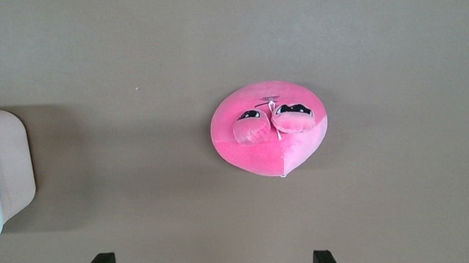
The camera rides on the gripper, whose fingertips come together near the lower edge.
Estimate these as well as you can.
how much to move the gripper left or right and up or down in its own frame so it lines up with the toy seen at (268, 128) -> Aligning the claw with the toy seen at (268, 128) in the gripper's own frame takes 55 millimetres right and 38 millimetres up.
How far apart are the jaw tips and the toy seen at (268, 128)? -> The distance from the fingertips to the toy seen at (268, 128) is 291 millimetres.
